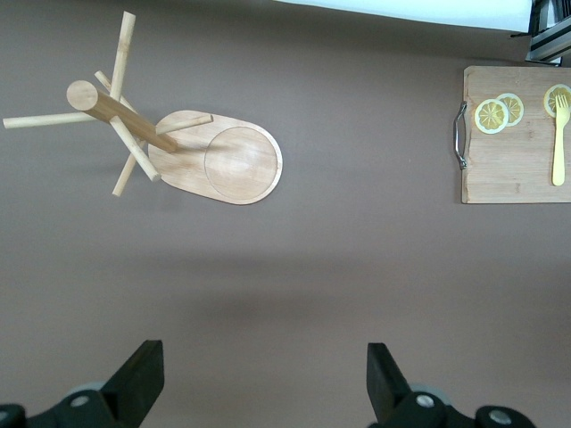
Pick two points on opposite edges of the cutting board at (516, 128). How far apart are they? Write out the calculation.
Actual span ≈ 23.5 cm
Endpoints: (516, 67), (516, 202)
Span in pixels = 202 - 67 = 135 px
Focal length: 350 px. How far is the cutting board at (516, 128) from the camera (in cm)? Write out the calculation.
Distance = focal length * actual span / span in pixels = 350 * 23.5 / 135 = 60.9 cm
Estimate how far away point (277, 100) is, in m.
0.577
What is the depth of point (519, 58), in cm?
59.7
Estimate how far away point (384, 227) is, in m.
0.609
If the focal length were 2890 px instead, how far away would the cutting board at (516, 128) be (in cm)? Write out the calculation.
Distance = focal length * actual span / span in pixels = 2890 * 23.5 / 135 = 503.1 cm
